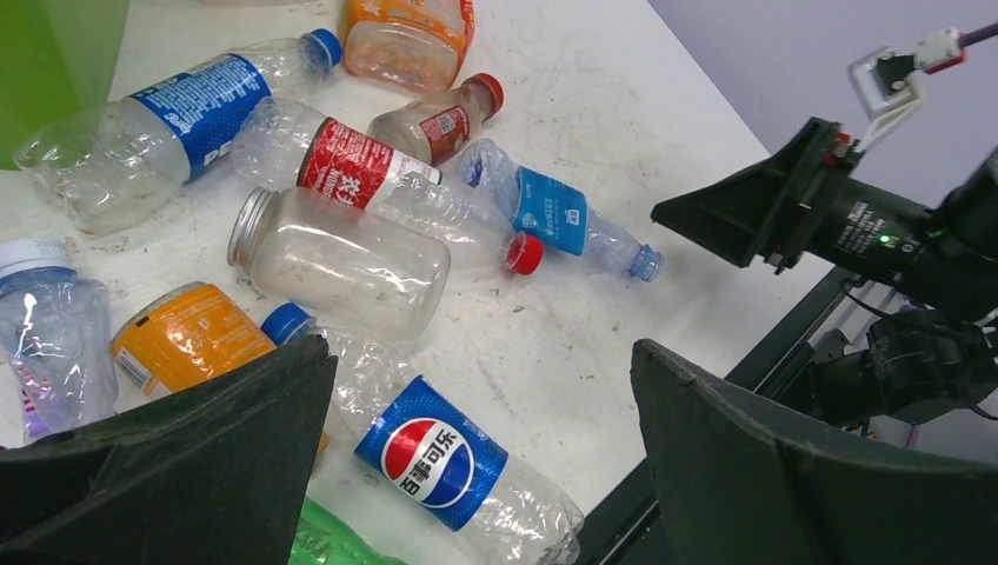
From the camera's view, a person staring at the blue cap @ [320, 35] hears 'look at the Pepsi bottle @ [514, 517]'. Which way do they turn, left or right? Answer: Right.
If you walked around to the far side and faced the camera, would the blue cap @ [320, 35] be on your left or right relative to the Pepsi bottle @ [514, 517]? Answer: Right.
Treating the picture as a map oriented with north at the top, which is further south: the Pepsi bottle @ [514, 517] or the blue cap @ [320, 35]? Answer: The Pepsi bottle.
